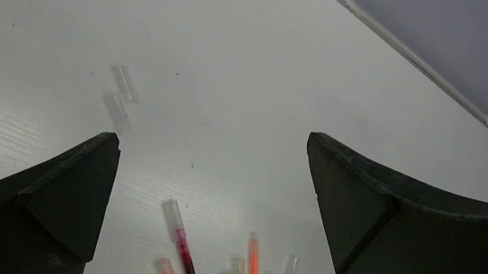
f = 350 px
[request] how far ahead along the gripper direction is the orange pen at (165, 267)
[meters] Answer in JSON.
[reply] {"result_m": 0.010}
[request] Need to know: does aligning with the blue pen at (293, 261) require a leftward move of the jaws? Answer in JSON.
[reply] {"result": false}
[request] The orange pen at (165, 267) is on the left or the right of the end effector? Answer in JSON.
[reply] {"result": "left"}
